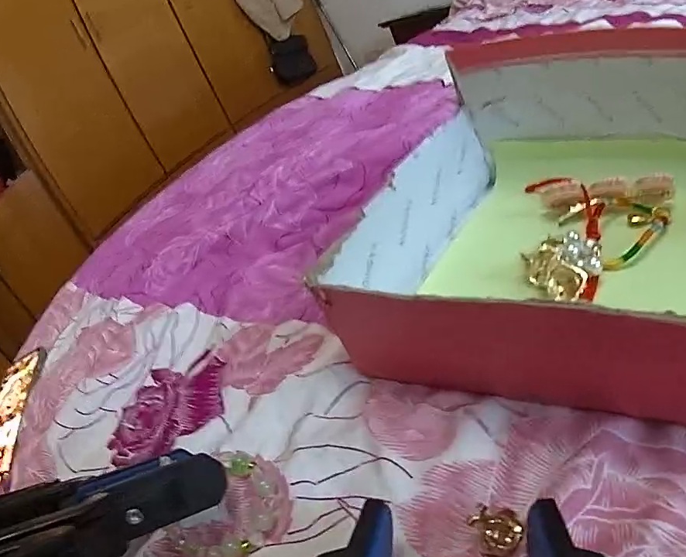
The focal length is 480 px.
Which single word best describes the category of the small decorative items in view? Jewellery
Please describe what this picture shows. A gripper is positioned around a small gold-coloured ornament on a floral bedspread, beside an open red box holding several pieces of jewellery, with wooden cupboards in the background.
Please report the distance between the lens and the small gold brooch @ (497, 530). 11.0 cm
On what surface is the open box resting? A bed with a floral cover
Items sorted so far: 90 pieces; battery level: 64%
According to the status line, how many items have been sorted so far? A total of 90 pieces have been sorted so far.
